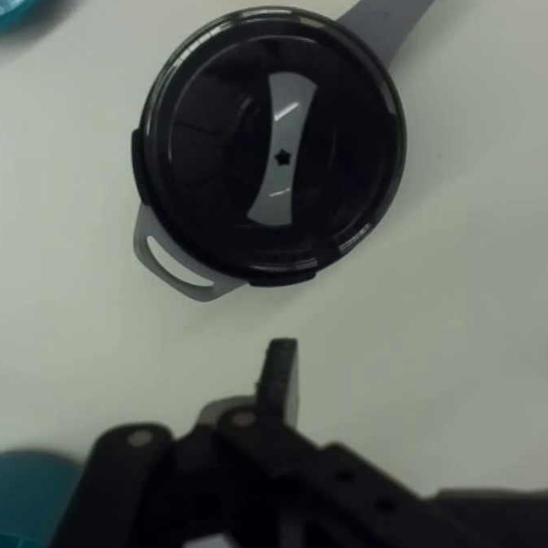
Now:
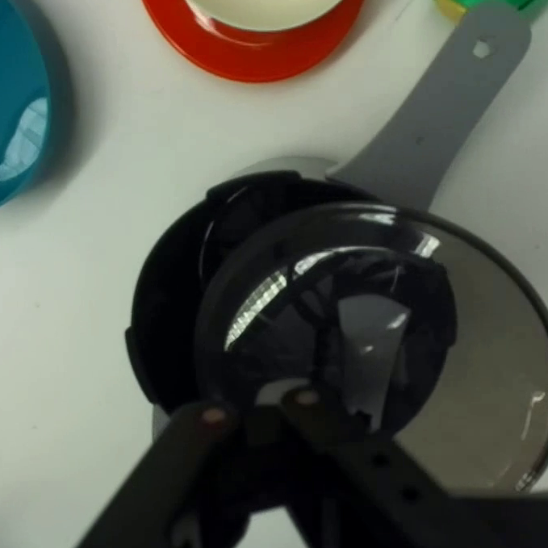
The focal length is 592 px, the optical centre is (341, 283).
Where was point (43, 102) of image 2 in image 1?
out of view
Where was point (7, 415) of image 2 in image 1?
out of view
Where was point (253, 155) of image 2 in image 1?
hidden
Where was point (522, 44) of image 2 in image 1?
out of view
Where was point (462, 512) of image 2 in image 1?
on the gripper
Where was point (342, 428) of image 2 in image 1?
on the gripper
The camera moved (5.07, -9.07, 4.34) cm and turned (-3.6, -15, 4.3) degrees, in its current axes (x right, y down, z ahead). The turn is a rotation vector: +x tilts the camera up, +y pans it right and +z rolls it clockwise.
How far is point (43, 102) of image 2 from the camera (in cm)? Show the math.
Match in image 1: out of view, so can't triangulate
Depth by eye: about 26.3 cm
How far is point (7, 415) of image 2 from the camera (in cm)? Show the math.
Match in image 1: out of view, so can't triangulate
Depth by eye: about 33.1 cm
